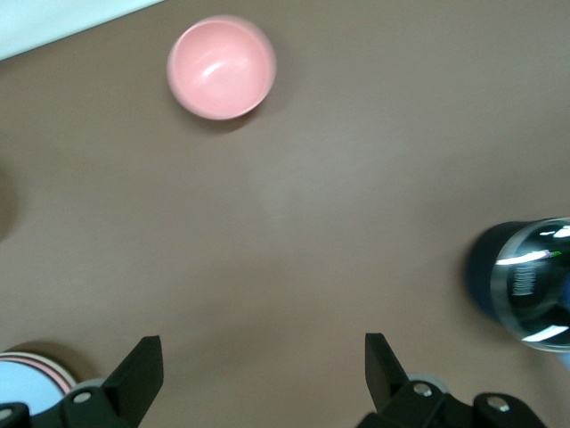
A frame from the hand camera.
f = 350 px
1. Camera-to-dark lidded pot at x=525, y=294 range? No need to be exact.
17 inches, roughly.
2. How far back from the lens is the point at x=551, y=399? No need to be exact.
It's about 21 inches away.
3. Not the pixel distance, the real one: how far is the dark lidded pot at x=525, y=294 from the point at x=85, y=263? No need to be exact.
My estimate is 24 inches.
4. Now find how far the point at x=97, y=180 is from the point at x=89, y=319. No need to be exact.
The distance is about 8 inches.
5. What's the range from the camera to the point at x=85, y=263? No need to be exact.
20 inches.
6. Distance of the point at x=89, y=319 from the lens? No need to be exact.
It's 20 inches away.
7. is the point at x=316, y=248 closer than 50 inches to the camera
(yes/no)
Yes.
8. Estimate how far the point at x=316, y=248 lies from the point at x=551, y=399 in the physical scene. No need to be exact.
Around 17 inches, point to point.
